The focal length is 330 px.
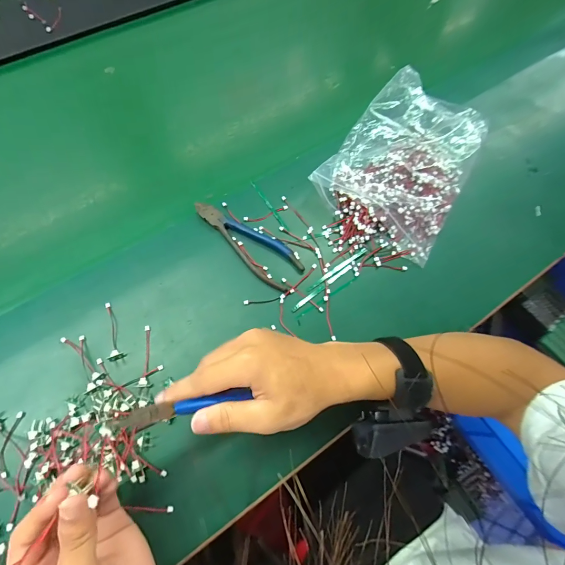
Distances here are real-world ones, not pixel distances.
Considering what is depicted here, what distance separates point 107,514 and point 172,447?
2.93 inches

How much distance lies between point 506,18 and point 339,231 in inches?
40.76

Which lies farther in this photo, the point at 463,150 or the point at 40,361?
the point at 463,150

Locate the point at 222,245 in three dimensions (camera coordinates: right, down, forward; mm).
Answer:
(-70, -42, 384)

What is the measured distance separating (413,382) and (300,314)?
0.439 ft

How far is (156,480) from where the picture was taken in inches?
11.86

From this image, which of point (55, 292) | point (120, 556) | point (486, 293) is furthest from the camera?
point (486, 293)

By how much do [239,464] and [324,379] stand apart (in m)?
0.143

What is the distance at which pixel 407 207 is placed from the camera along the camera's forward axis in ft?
1.296

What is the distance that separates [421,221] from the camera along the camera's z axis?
0.406 m

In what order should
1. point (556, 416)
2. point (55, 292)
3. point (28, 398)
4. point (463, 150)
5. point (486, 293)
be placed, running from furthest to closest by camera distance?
point (486, 293), point (463, 150), point (55, 292), point (28, 398), point (556, 416)

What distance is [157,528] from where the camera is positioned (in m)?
0.284

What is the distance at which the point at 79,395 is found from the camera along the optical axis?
1.061 feet

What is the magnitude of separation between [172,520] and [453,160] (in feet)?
1.687

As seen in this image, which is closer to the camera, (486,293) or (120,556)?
(120,556)

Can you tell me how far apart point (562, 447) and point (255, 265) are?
12.51 inches

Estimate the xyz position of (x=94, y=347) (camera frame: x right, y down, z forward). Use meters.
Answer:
(-0.194, 0.067, 0.342)

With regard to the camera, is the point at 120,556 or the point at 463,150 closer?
the point at 120,556

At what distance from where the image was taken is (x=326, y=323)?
363 millimetres

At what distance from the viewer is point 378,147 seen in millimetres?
443

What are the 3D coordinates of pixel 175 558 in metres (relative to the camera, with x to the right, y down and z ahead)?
(-0.090, 0.231, 0.279)

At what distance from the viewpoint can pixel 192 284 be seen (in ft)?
1.203

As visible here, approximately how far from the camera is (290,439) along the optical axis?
33.1cm
